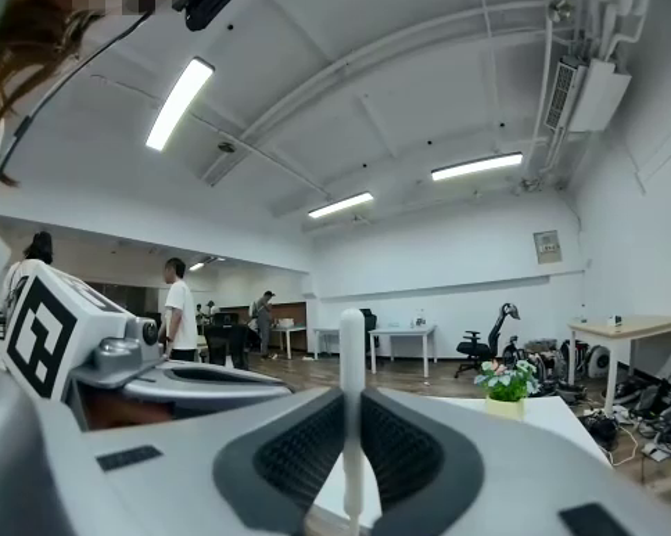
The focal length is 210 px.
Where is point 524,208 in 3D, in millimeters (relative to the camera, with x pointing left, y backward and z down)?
(-3492, -3006, -1189)

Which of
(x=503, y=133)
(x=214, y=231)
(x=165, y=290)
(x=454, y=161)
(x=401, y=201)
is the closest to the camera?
(x=503, y=133)

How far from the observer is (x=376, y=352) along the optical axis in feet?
13.977

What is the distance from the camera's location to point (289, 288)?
587.1cm

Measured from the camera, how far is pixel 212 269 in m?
5.836

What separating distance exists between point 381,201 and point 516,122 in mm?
2856

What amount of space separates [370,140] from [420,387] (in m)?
3.653

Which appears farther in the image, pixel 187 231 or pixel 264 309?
pixel 264 309

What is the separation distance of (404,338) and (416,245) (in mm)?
1935

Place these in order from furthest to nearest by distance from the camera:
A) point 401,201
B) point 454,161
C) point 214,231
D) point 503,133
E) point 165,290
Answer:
point 165,290, point 401,201, point 214,231, point 454,161, point 503,133

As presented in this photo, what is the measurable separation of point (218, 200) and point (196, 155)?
945mm

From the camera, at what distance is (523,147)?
2.233 m

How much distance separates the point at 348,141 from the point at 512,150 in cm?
250.8

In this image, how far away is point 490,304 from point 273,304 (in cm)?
552.2

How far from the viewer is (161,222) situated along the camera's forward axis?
284.1 centimetres

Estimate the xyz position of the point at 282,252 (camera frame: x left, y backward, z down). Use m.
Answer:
(1.232, -4.789, -0.359)

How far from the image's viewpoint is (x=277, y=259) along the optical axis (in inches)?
184.19

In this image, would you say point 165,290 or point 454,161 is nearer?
point 454,161

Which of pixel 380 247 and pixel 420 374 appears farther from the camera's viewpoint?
pixel 380 247

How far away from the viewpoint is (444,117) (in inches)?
90.13

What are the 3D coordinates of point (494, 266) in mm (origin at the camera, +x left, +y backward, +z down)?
(-2882, -3235, -68)

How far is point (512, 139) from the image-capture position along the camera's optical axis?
224.4 cm

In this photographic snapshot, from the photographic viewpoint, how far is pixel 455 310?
11.725 feet
